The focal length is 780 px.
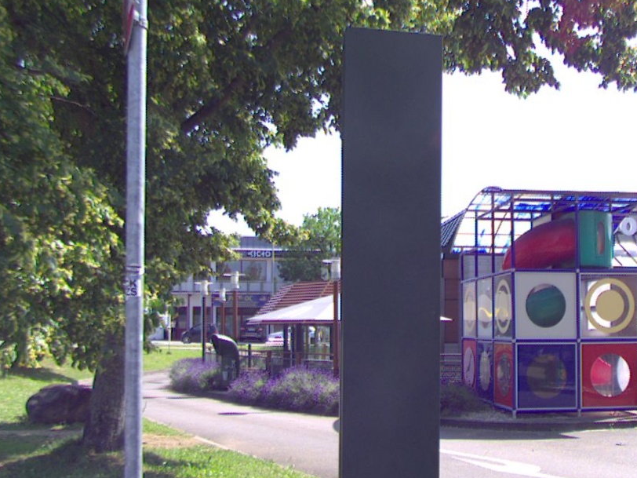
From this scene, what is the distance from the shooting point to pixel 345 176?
12.6 feet

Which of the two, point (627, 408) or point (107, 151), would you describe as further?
point (627, 408)

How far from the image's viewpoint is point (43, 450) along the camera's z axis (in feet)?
24.4

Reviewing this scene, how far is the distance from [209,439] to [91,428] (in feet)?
13.7

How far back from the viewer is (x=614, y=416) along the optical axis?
12.9 meters

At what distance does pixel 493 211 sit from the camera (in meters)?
14.7

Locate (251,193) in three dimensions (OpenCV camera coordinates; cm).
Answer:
(-63, -42, 776)

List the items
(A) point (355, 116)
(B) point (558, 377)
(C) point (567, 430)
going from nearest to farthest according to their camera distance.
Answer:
(A) point (355, 116)
(C) point (567, 430)
(B) point (558, 377)

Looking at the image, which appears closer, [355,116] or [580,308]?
[355,116]

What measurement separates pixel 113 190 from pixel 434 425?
9.23 m

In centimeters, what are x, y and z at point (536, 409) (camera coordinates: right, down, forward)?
(384, 285, 1315)

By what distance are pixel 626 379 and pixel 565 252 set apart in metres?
2.58

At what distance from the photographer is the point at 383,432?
12.0 m

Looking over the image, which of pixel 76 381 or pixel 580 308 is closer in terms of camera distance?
pixel 580 308

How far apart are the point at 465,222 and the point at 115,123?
11053 mm

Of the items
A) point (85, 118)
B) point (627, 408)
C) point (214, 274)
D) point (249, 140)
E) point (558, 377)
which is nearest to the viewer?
point (85, 118)

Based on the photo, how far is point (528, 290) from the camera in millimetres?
13427

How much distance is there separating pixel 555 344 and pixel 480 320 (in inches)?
94.1

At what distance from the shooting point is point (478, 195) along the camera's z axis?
50.8 feet

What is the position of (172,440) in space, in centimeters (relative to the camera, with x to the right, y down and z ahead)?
(-186, 250, 1005)

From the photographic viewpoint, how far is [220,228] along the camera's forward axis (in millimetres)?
11767

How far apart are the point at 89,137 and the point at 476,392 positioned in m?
9.87

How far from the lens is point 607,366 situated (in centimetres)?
1600
